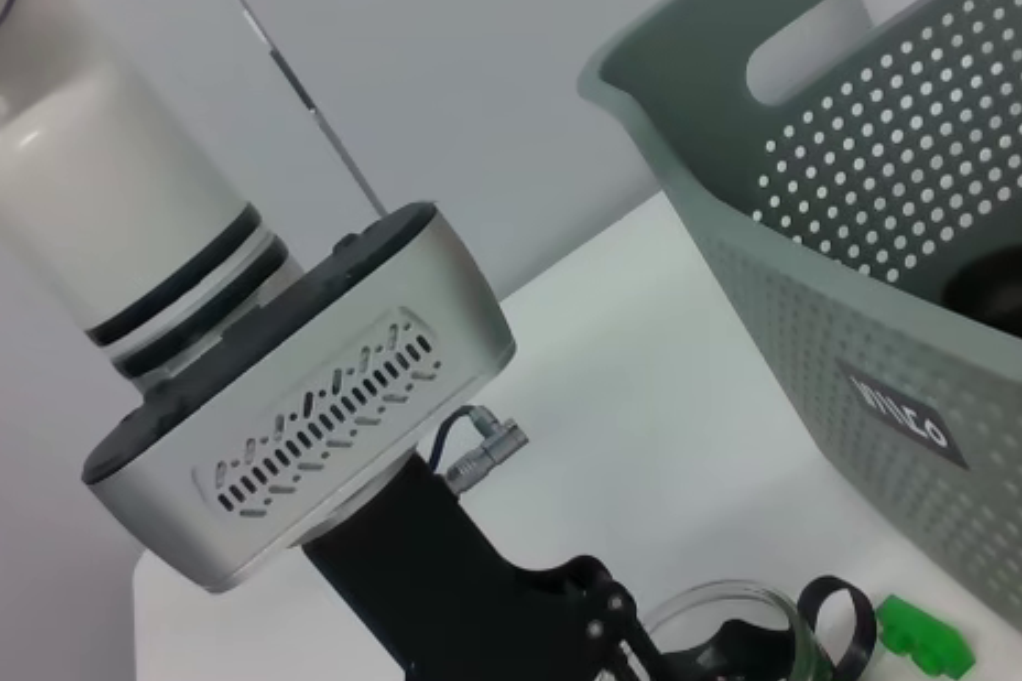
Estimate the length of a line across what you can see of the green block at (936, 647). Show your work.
Real size ≈ 3.3 cm
Opposite edges: (879, 617), (970, 666)
Apparent size = sqrt((970 - 879)^2 + (666 - 617)^2) = 103 px
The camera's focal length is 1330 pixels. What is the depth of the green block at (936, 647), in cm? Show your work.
Depth = focal length * real size / apparent size = 1330 * 3.3 / 103 = 42.6 cm
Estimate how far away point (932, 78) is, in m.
0.549
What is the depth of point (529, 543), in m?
0.609
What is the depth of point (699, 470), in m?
0.584
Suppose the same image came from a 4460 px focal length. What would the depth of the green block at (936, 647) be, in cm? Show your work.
Depth = focal length * real size / apparent size = 4460 * 3.3 / 103 = 142.9 cm
